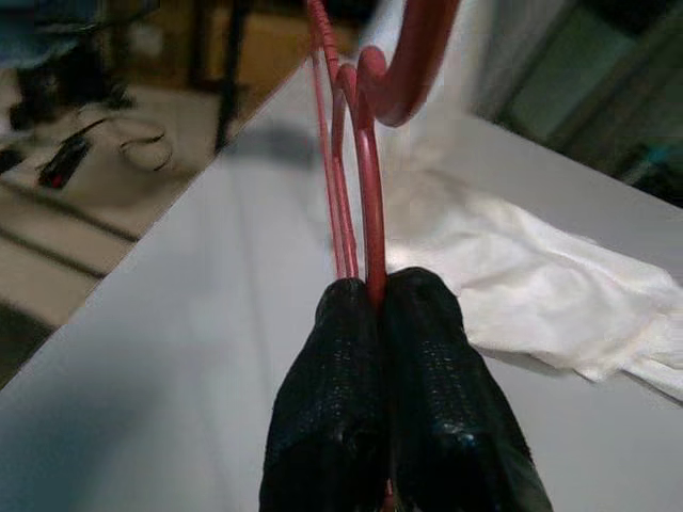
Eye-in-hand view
### Going by depth from the camera, is the point at (x=493, y=286) the nearer one relative to the point at (x=334, y=393)? Write 1 for yes and 0 for no.
0

### How far is the point at (x=158, y=245) from where the picture was taken? In millimetres, please.
Looks like 300 millimeters.

### Say the depth of the point at (x=456, y=324). In millimetres, please.
76 millimeters from the camera.

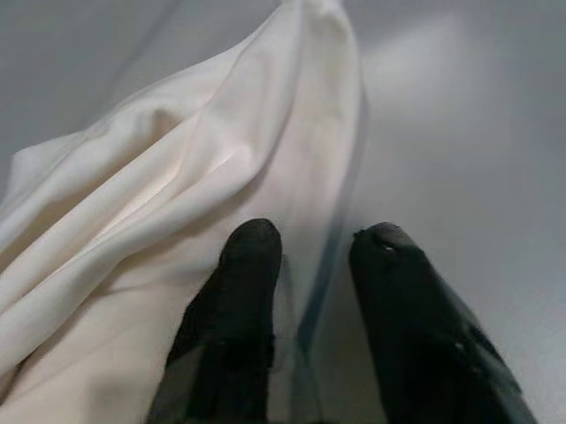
### Going by depth from the camera, is the point at (x=185, y=15) the nearer one relative to the point at (x=73, y=242)? Write 1 for yes and 0 for no.
0

### How far is the point at (x=189, y=172) from where the picture was taken? In millimetres, please.
Looks like 111 millimeters.

### Say the depth of the point at (x=45, y=202). In millimetres, please.
111 millimeters from the camera.

